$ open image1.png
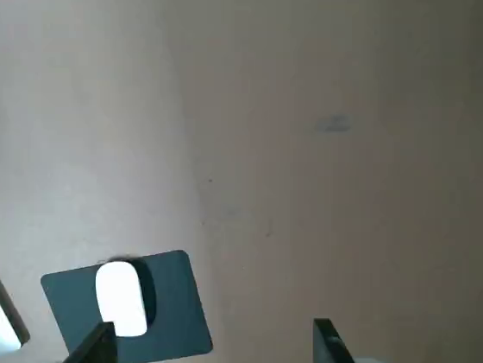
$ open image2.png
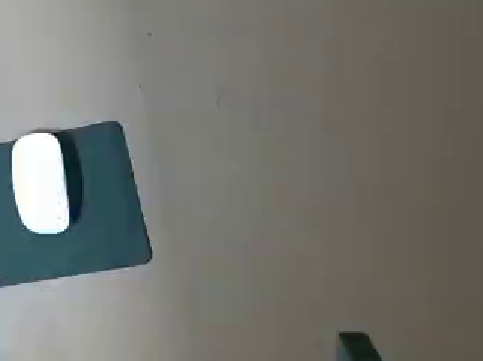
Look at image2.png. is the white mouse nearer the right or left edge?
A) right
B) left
B)
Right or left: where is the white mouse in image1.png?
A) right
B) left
B)
